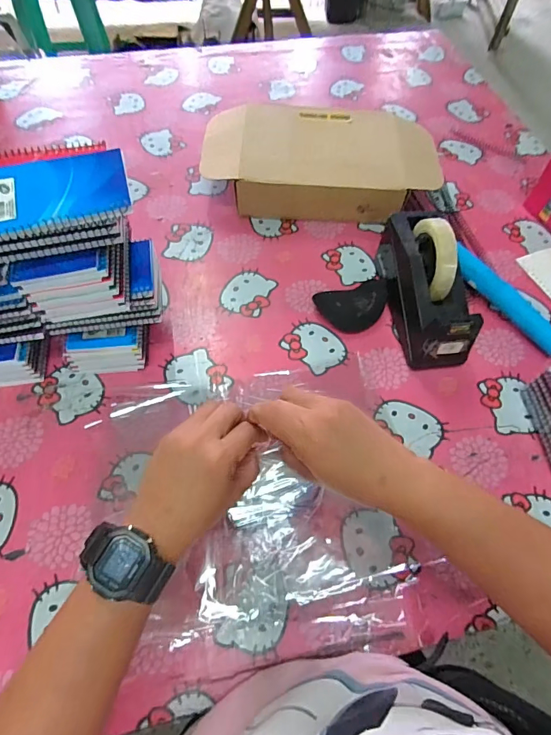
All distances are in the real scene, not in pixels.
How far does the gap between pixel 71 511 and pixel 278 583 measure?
239 mm

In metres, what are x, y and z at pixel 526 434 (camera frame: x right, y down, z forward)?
(0.310, 0.083, 0.518)

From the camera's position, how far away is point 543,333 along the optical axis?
56.2 cm

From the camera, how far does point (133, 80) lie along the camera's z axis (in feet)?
2.960

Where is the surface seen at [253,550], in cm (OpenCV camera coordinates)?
(-2.3, 19.4, 44.4)

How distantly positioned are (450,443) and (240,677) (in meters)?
0.337

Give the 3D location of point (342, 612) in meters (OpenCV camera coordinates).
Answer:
(0.067, 0.245, 0.419)

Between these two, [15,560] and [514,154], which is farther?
[514,154]

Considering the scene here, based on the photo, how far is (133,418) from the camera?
0.514 metres

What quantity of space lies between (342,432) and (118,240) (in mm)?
291

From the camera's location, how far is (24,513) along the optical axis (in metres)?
0.456

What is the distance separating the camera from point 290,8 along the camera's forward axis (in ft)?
6.090

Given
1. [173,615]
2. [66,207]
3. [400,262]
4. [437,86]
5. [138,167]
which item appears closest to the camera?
[66,207]

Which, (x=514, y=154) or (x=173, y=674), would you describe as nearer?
(x=173, y=674)

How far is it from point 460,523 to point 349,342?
321 mm

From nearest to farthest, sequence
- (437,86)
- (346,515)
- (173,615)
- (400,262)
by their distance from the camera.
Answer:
(173,615)
(346,515)
(400,262)
(437,86)

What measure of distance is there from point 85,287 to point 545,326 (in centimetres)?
57.2

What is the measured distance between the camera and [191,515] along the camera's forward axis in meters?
0.288

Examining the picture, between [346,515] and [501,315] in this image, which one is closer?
[346,515]

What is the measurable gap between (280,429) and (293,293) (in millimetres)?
357

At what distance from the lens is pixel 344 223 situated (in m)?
0.698

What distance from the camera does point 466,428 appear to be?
520mm

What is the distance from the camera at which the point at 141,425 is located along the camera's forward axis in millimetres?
510
